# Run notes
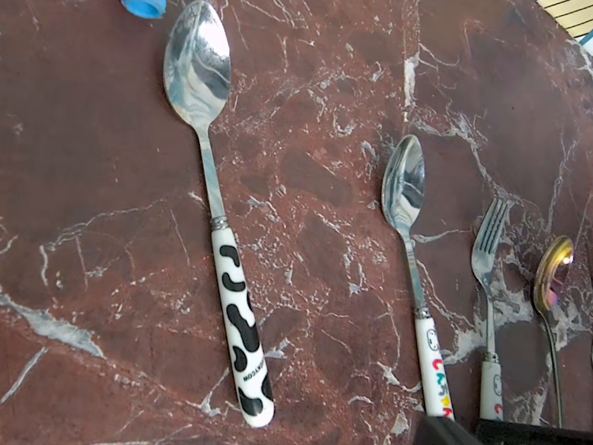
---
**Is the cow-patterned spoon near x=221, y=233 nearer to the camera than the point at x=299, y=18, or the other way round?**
the cow-patterned spoon near x=221, y=233

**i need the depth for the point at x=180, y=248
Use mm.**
202 mm

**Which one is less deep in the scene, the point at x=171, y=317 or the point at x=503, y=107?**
the point at x=171, y=317

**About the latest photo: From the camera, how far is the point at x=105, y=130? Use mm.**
183 mm

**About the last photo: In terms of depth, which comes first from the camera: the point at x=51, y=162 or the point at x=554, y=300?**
the point at x=51, y=162

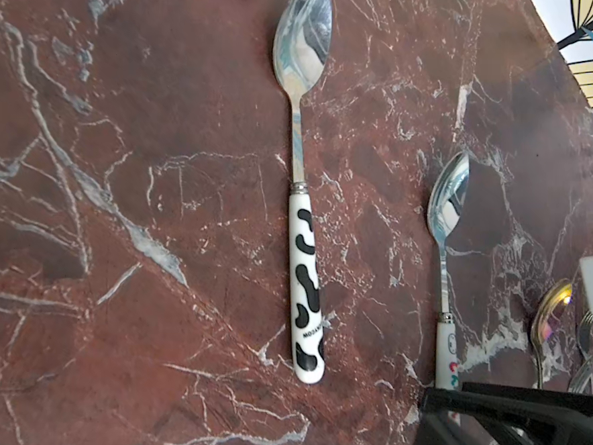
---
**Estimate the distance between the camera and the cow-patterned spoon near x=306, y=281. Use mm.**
221 mm

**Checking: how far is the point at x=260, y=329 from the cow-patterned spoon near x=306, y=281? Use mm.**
30 mm

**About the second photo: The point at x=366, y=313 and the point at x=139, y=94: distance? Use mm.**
170 mm

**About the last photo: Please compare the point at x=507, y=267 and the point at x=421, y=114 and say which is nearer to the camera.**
the point at x=421, y=114

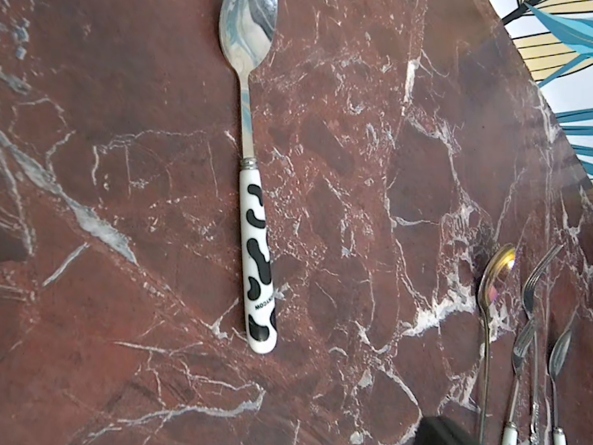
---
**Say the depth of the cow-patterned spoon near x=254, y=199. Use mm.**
220 mm

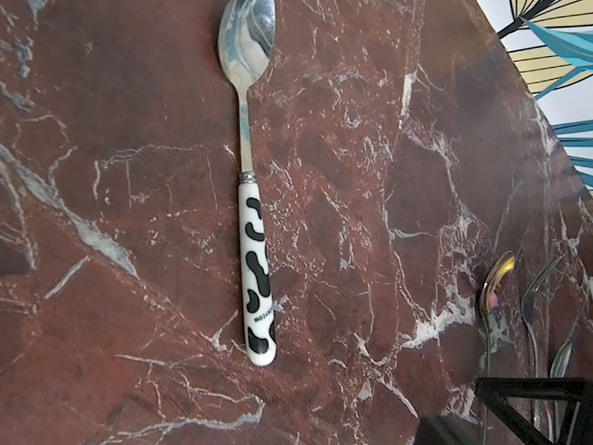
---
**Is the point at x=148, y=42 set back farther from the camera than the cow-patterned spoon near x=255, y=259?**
no

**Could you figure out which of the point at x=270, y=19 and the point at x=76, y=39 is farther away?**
the point at x=270, y=19

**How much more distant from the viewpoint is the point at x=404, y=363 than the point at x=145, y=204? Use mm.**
149 mm

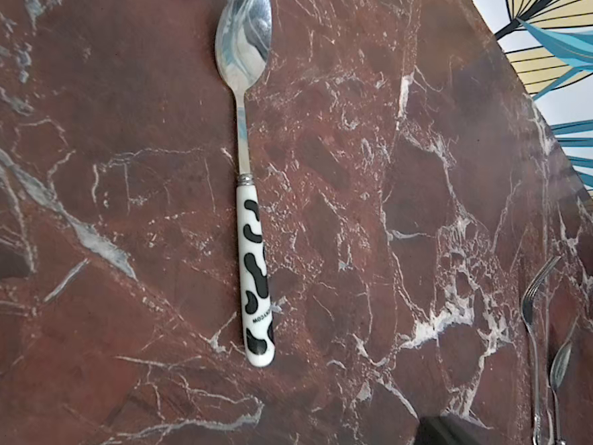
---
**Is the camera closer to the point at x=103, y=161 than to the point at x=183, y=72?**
yes

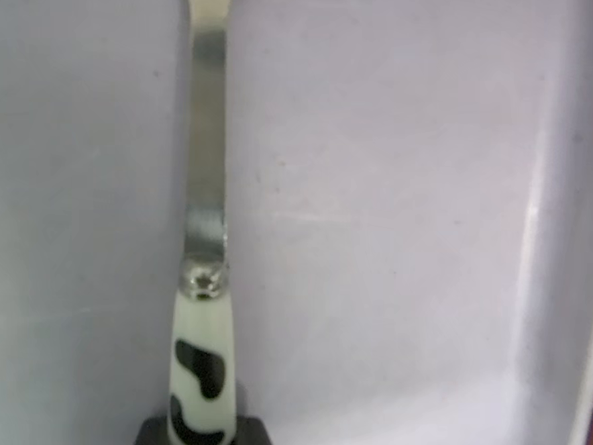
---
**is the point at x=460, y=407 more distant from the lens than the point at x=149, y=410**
yes

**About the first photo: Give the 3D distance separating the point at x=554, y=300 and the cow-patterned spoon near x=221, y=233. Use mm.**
290 mm

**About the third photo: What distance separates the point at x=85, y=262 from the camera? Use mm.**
165 mm

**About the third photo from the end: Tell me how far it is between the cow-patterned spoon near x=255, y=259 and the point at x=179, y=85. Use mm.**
87 mm

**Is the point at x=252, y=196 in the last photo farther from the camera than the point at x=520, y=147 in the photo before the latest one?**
no

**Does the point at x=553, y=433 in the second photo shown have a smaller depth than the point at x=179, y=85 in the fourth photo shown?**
no

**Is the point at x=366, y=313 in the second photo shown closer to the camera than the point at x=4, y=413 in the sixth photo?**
no

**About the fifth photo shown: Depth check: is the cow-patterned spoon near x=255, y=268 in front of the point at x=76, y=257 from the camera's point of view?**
no

